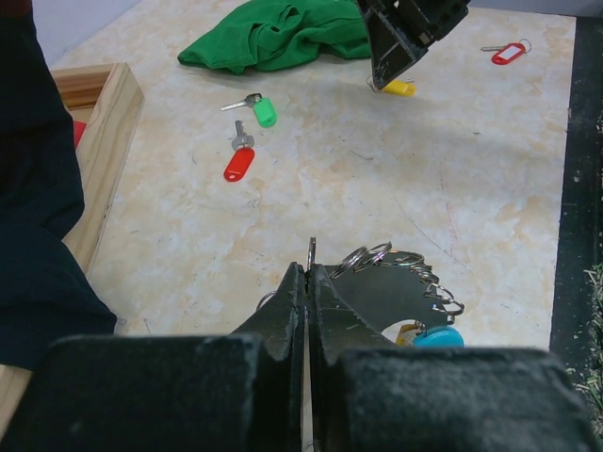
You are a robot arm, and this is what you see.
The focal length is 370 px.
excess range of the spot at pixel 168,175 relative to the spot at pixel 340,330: 12.3 inches
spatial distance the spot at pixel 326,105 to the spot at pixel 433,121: 4.9 inches
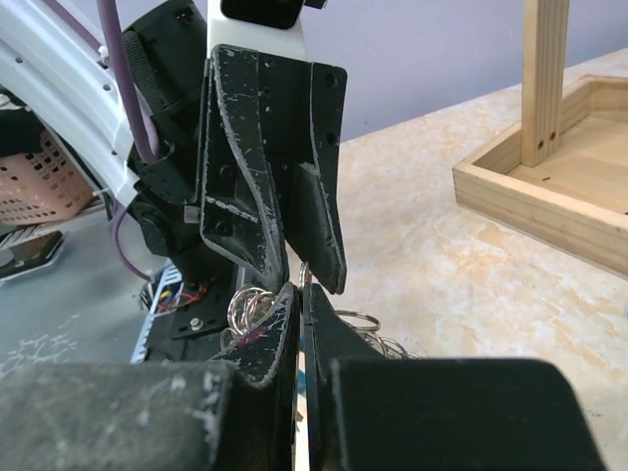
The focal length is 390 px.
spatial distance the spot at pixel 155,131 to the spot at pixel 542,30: 14.5 inches
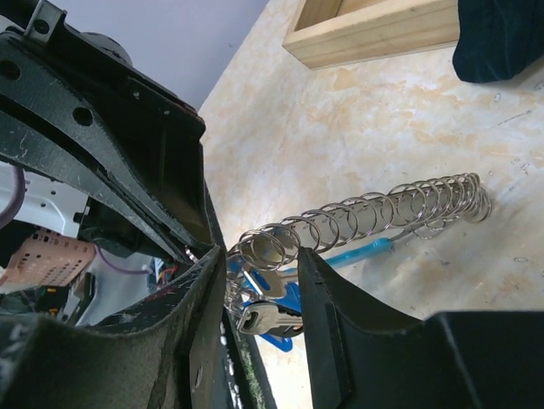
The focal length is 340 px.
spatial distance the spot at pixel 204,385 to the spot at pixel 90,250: 36.2 inches
